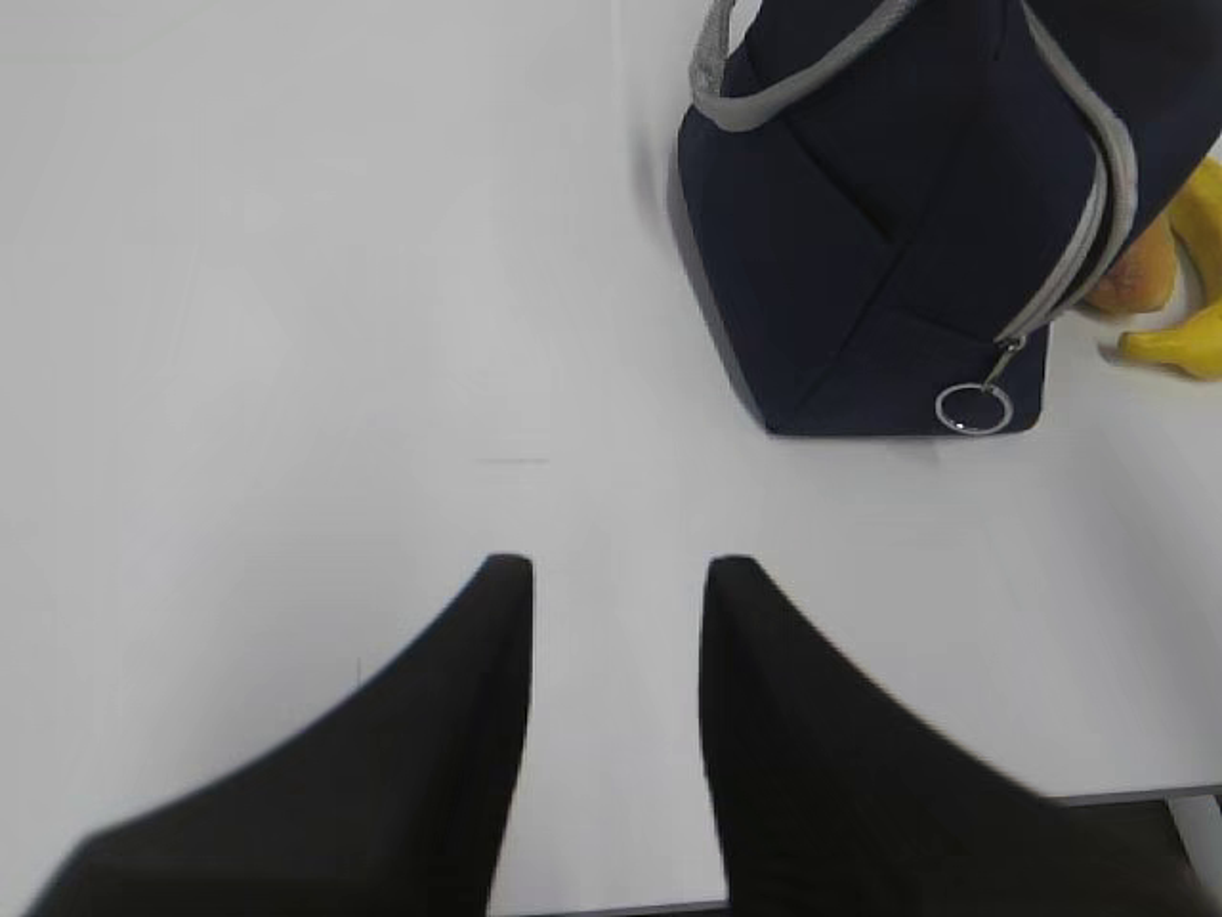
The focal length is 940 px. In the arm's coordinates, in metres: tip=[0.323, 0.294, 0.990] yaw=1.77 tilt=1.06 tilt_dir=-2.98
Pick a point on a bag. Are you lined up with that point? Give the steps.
Bag: pixel (900, 213)
Spot straight below the gripper: below the image
Error right in the image ~ 0.106 m
Error up in the image ~ 0.227 m
Image right, in the arm's axes = (cos(yaw), sin(yaw)) = (cos(1.77), sin(1.77)) = (-0.198, 0.980)
Image up, in the arm's axes = (-sin(yaw), cos(yaw)) = (-0.980, -0.198)
Move = error right * image right + error up * image up = 0.106 * (-0.198, 0.980) + 0.227 * (-0.980, -0.198) = (-0.243, 0.059) m
Target = tip + move = (0.323, 0.294) + (-0.243, 0.059) = (0.080, 0.353) m
Length of the move = sqrt((-0.243)**2 + 0.059**2) = 0.250 m
Lined up (within 0.02 m)? 0.250 >= 0.02, so no
